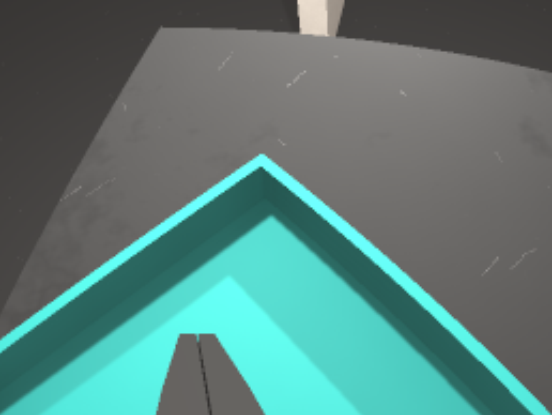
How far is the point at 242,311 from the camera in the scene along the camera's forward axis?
0.308m

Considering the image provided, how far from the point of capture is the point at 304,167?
374 mm

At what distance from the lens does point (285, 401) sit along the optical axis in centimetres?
27.4

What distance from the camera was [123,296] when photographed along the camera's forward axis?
313 millimetres

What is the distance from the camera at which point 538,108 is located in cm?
40.1

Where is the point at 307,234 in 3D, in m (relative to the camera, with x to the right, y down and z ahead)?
(0.019, 0.016, 0.336)

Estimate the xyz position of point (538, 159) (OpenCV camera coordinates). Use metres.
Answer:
(0.186, -0.038, 0.369)

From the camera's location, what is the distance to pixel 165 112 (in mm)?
419

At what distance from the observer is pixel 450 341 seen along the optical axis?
0.866ft

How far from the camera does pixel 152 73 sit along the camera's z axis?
0.451m

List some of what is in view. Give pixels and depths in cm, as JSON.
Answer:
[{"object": "tray", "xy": [289, 336], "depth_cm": 29.6}]
